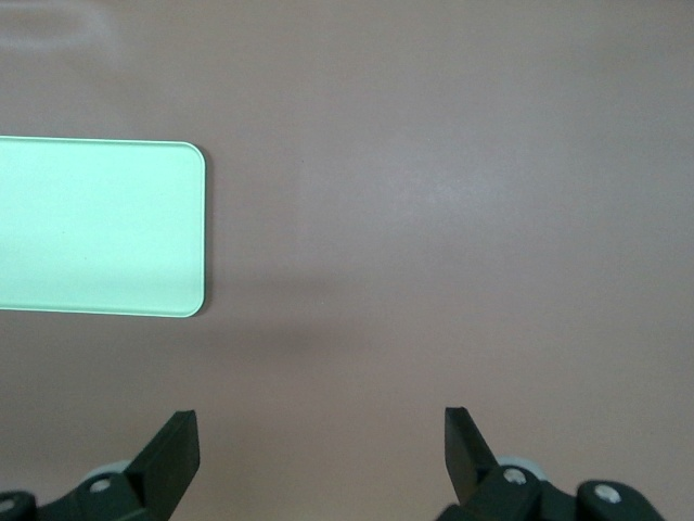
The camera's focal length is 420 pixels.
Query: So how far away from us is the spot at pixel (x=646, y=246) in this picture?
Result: 62.0cm from the camera.
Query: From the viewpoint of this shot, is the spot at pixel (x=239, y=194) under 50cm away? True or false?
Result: false
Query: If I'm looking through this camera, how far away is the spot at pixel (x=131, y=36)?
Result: Around 61.6cm.
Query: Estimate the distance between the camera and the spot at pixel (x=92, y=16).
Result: Estimated at 61.6cm.
